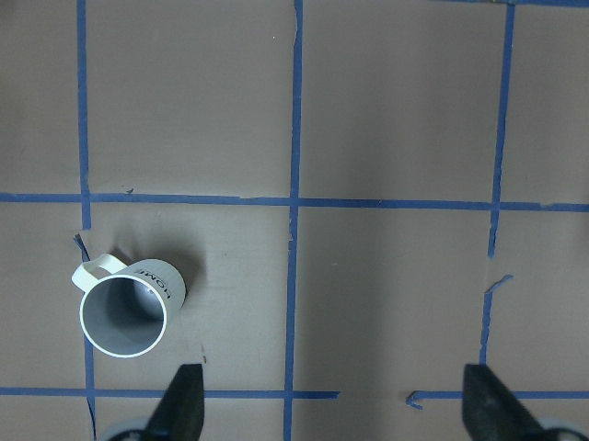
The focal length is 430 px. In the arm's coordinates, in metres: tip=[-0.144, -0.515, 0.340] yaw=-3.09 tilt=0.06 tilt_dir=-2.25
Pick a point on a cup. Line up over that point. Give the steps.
Cup: pixel (130, 305)
Spot straight below the gripper: (297, 251)
Offset right in the picture ≈ -0.201 m
Offset up in the picture ≈ -0.061 m
Picture right, in the arm's axes = (cos(yaw), sin(yaw)) = (cos(-3.09), sin(-3.09)) = (-0.999, -0.052)
Picture up, in the arm's axes = (-sin(yaw), cos(yaw)) = (0.052, -0.999)
Move = offset right × picture right + offset up × picture up = -0.201 × (-0.999, -0.052) + (-0.061) × (0.052, -0.999) = (0.198, 0.071) m
Goal = tip + move = (-0.144, -0.515) + (0.198, 0.071) = (0.054, -0.444) m
Length of the move = √(0.198² + 0.071²) = 0.210 m
Lined up before the move (within 0.02 m)? 0.210 ≥ 0.02, so no
